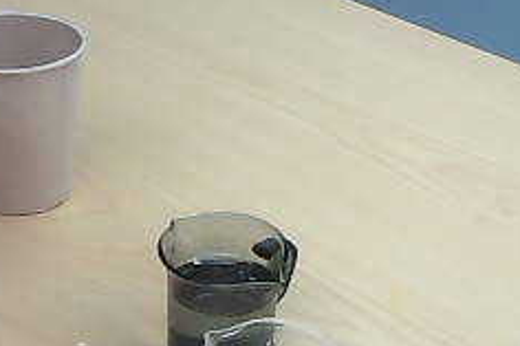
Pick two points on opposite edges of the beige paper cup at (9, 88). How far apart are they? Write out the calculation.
Real span ≈ 11.1 cm
Edge pixels: (9, 12), (9, 212)
Apparent span = 212 - 12 = 200 px
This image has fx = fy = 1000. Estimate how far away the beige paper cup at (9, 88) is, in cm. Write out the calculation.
Distance = focal length × real span / apparent span = 1000 × 11.1 / 200 = 55.5 cm
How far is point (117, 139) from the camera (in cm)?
64.1
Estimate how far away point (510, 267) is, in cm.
58.2
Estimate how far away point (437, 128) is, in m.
0.713
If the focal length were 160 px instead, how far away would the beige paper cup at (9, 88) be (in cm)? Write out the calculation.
Distance = focal length × real span / apparent span = 160 × 11.1 / 200 = 8.9 cm
